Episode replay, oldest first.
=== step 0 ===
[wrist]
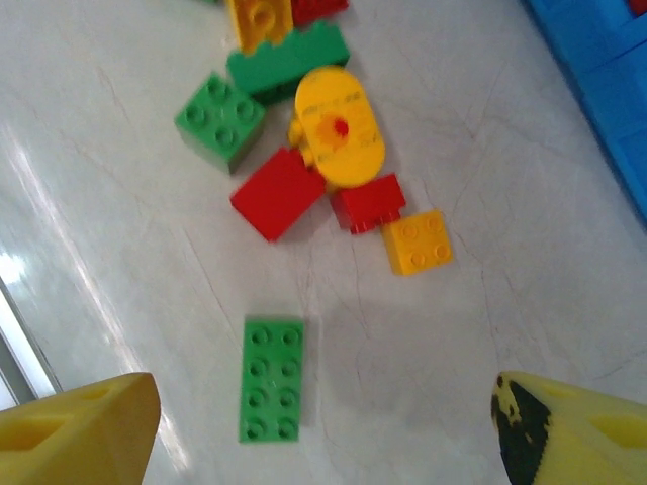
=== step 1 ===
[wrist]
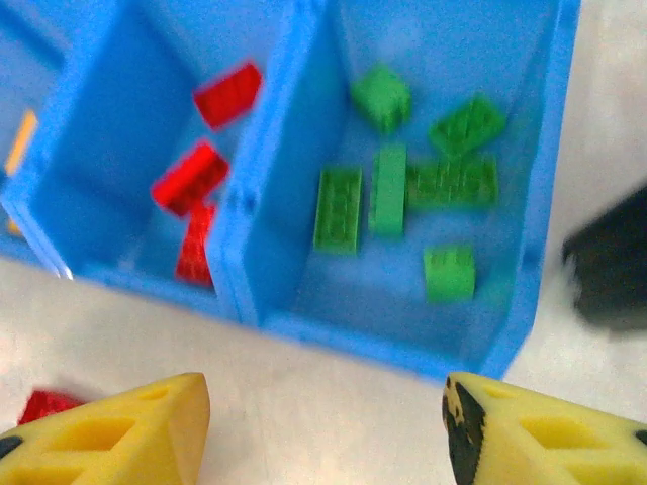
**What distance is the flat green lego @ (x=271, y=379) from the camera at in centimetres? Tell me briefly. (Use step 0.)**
That's 20.7 cm.

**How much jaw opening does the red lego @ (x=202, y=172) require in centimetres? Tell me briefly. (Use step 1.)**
About 3.7 cm across.

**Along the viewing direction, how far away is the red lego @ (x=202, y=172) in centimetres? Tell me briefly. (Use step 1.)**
I'd say 32.6 cm.

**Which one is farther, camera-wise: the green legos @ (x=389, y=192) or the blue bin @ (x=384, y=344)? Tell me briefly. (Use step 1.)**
Probably the green legos.

